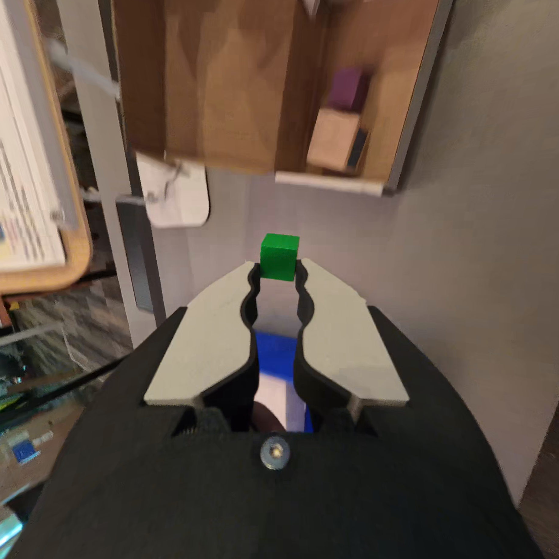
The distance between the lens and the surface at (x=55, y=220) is 24.9 centimetres.
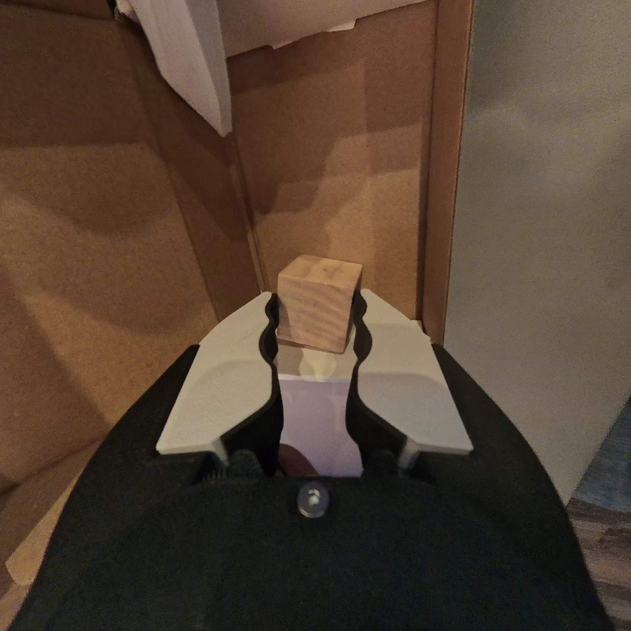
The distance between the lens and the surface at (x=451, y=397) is 7.3 centimetres.
